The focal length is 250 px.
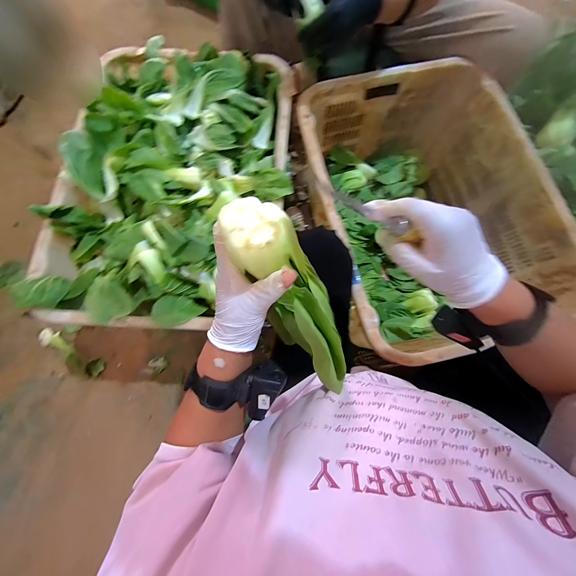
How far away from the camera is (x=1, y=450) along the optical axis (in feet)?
2.357

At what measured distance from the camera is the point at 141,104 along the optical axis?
1.851 ft

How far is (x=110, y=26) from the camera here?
3.707 feet

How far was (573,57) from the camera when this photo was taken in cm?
59.7

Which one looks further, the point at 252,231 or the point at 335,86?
the point at 335,86

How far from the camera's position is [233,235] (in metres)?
0.200

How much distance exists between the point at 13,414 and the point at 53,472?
0.204 meters

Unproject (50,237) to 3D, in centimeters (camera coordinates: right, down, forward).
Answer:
(-47.3, -10.1, 50.4)

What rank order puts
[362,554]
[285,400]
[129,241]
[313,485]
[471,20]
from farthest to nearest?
1. [471,20]
2. [129,241]
3. [285,400]
4. [313,485]
5. [362,554]

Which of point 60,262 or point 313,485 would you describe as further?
point 60,262

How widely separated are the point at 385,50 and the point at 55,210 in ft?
3.046

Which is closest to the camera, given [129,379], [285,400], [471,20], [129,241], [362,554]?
[362,554]

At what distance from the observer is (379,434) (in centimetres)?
22.7

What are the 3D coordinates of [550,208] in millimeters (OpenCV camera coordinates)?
(554, -169, 535)

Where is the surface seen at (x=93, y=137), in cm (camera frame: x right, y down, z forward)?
(-42.3, -32.8, 55.2)

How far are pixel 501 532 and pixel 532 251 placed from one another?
67.4cm

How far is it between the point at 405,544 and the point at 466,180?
857 mm

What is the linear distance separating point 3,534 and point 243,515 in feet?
3.526

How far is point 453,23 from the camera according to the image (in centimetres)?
61.5

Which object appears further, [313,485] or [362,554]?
[313,485]

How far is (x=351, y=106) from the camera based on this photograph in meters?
0.669

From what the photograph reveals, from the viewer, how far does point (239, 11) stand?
60.5 cm

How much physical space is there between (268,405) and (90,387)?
76.2cm
